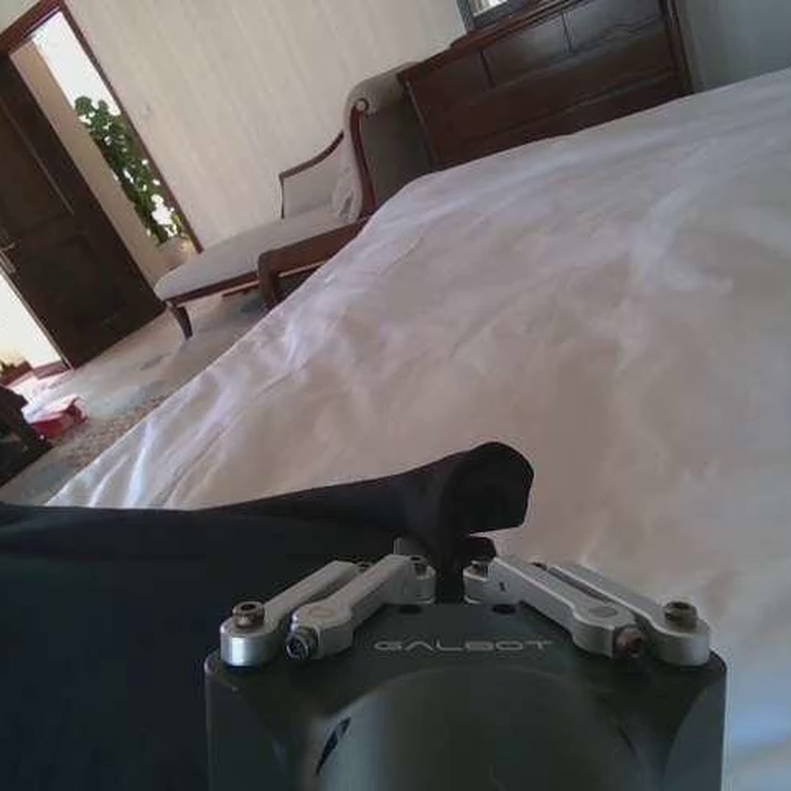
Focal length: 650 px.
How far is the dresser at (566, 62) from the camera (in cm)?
267.1
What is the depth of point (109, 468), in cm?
76.9
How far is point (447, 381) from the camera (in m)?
0.589
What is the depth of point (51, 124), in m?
4.628
